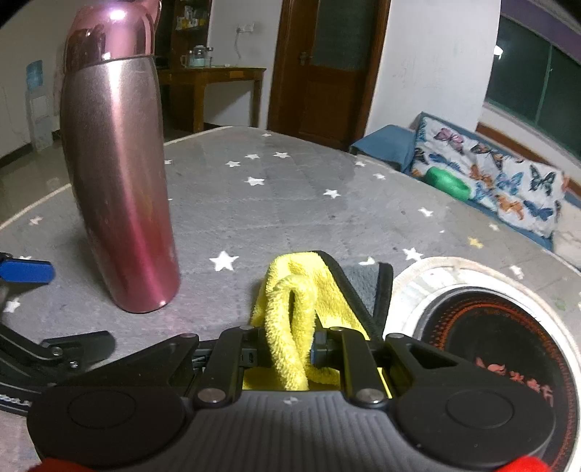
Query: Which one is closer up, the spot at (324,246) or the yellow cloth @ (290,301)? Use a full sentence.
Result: Looking at the spot at (324,246) and the yellow cloth @ (290,301), what sits nearer the lens is the yellow cloth @ (290,301).
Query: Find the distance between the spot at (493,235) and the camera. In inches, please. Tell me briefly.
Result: The spot at (493,235) is at a depth of 13.5 inches.
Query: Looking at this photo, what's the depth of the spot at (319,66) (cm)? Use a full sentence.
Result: The camera is separated from the spot at (319,66) by 215.2 centimeters.
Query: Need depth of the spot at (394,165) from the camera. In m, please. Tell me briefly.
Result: The spot at (394,165) sits 1.188 meters from the camera.
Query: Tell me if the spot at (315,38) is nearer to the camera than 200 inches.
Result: yep
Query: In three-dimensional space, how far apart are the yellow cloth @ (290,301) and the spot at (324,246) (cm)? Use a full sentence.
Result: In the real scene, the yellow cloth @ (290,301) and the spot at (324,246) are separated by 16.1 centimeters, point to point.
